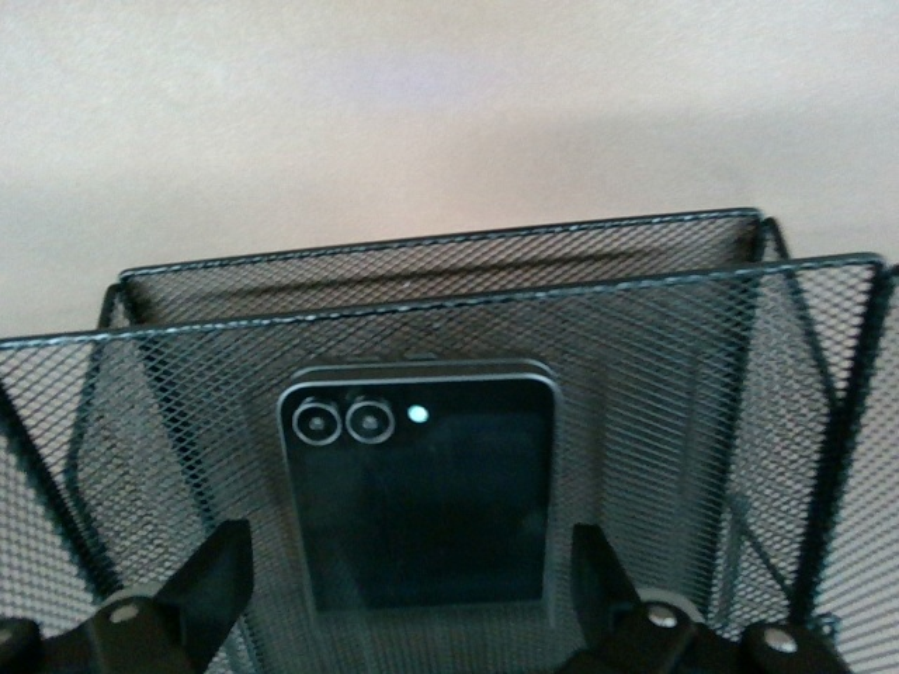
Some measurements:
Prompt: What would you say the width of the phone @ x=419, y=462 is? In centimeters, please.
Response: 6.9 centimeters.

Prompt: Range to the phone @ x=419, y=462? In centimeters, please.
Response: 14.4 centimeters.

